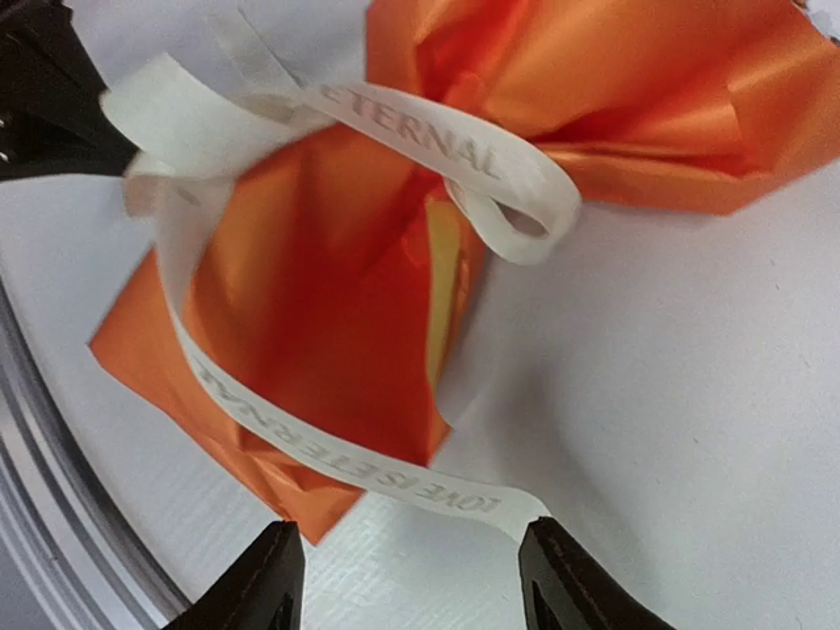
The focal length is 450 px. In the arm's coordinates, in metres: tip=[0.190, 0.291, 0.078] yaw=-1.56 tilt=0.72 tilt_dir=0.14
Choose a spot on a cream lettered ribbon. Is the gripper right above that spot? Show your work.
Cream lettered ribbon: at (200, 138)
Going straight down, the gripper lands at: (439, 491)
Offset right in the picture ≈ -0.053 m
Offset up in the picture ≈ 0.096 m
Picture right, in the arm's axes = (cos(yaw), sin(yaw)) = (cos(-1.56), sin(-1.56)) = (0.011, -1.000)
Picture up, in the arm's axes = (-sin(yaw), cos(yaw)) = (1.000, 0.011)
Move = offset right · picture right + offset up · picture up = -0.053 · (0.011, -1.000) + 0.096 · (1.000, 0.011) = (0.095, 0.054) m
Target = tip + move = (0.190, 0.291) + (0.095, 0.054) = (0.285, 0.345) m
Distance to move = √(0.095² + 0.054²) = 0.109 m
Lined up (within 0.02 m)? 0.109 ≥ 0.02, so no
